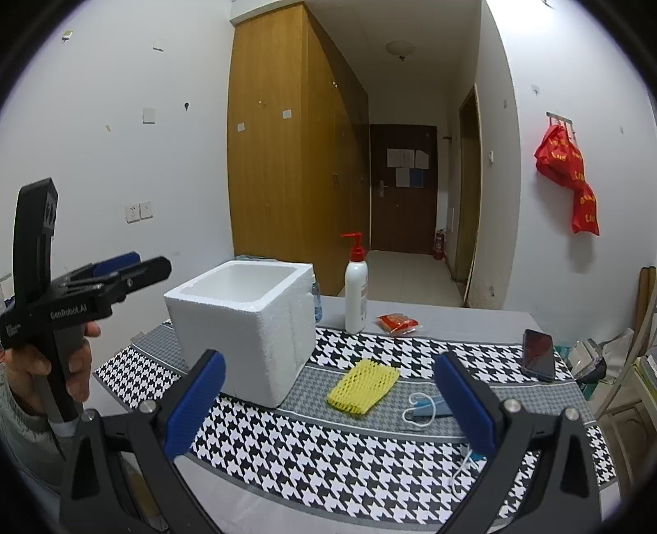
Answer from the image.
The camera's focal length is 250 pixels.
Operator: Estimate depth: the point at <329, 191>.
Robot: About 196.1 centimetres from the camera.
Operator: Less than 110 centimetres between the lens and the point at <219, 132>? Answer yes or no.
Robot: no
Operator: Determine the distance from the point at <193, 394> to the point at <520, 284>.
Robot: Just about 155.4 centimetres.
